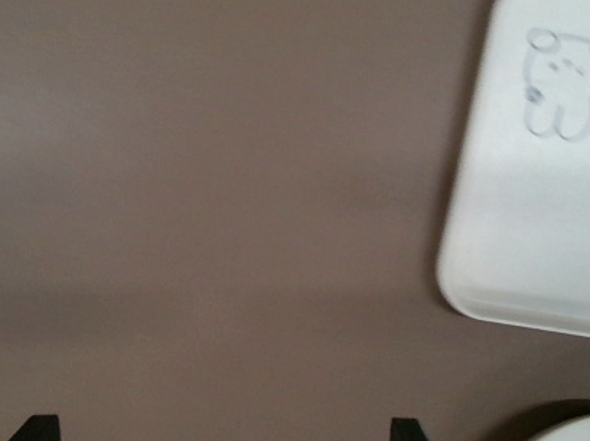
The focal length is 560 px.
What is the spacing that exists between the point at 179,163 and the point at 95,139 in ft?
0.175

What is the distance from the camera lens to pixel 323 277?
363 millimetres

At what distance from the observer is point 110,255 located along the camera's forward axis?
1.144 ft

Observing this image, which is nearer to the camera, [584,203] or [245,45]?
[245,45]

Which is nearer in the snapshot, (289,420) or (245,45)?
(245,45)

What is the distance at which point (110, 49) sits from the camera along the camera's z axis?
0.334 m

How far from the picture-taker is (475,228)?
36.4cm

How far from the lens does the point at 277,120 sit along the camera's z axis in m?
0.348

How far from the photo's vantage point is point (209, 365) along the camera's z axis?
36.3cm

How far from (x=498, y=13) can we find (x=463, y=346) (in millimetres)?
211

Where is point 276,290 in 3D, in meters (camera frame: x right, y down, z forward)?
(-0.013, 0.045, 0.361)

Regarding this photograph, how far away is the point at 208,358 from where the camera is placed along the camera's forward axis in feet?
1.189

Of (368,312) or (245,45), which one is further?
(368,312)

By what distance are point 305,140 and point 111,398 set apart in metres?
0.211

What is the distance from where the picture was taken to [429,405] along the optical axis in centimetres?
38.0

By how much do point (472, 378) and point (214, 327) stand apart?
0.177m

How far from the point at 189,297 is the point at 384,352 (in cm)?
13.4

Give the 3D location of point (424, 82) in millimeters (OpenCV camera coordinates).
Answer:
(80, -85, 354)

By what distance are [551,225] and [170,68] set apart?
0.260m

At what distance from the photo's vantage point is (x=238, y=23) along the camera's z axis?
13.35 inches

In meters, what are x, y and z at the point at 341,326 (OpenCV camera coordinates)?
(0.030, 0.070, 0.368)
